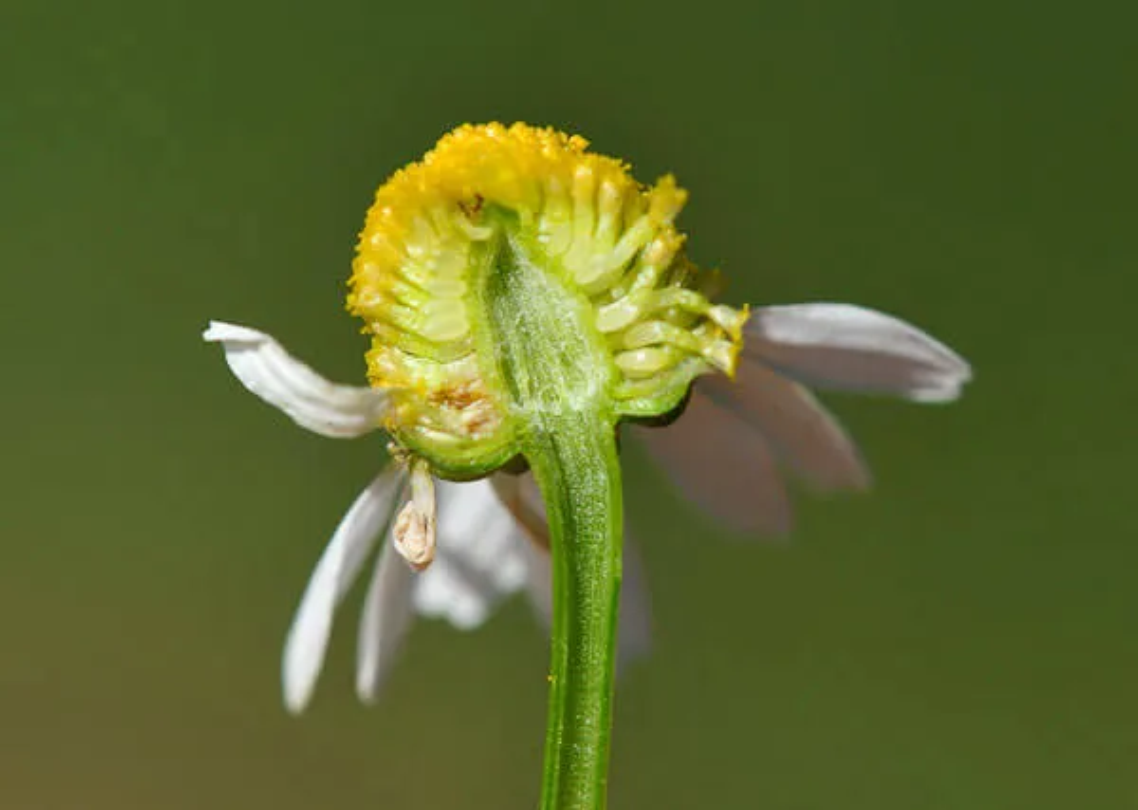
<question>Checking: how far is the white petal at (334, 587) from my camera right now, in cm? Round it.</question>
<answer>7 cm</answer>
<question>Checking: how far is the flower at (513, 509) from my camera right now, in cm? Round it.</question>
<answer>8 cm</answer>
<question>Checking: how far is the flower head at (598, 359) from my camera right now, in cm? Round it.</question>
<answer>7 cm</answer>
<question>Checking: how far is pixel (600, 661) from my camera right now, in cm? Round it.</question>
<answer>6 cm</answer>
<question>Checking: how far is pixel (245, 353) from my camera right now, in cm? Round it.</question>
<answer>7 cm</answer>
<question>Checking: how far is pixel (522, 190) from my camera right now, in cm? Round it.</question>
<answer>7 cm</answer>
